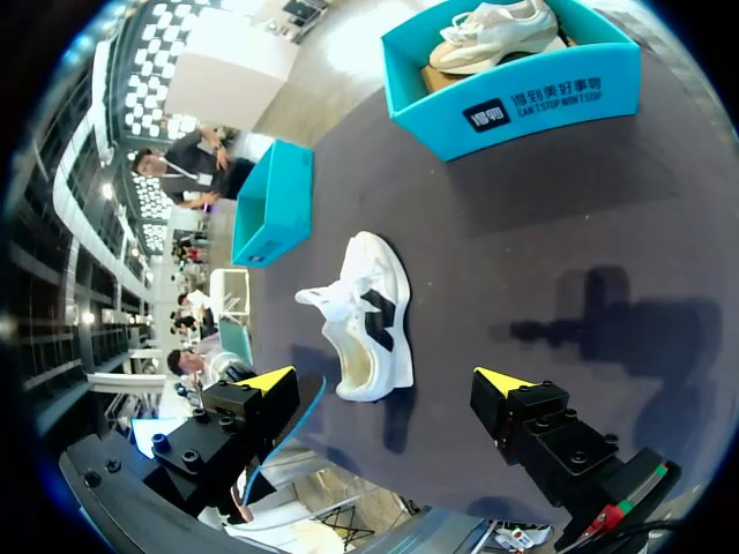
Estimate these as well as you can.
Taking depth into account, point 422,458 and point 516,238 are 41 centimetres apart.
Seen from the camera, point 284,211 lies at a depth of 57 centimetres.
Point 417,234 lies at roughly 40 centimetres from the camera.
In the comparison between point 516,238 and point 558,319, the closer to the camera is point 558,319.
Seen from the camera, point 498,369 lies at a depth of 30 centimetres.
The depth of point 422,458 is 36 centimetres.
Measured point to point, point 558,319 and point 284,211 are 62 centimetres apart.
